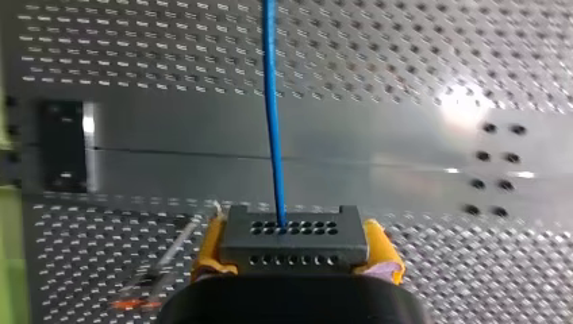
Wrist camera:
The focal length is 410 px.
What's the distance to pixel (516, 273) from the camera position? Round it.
around 18 inches
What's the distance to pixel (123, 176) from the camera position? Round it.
around 18 inches
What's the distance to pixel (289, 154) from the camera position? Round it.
around 17 inches
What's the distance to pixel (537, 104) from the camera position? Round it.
around 16 inches
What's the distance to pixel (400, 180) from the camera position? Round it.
around 17 inches
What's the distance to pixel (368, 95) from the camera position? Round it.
around 16 inches
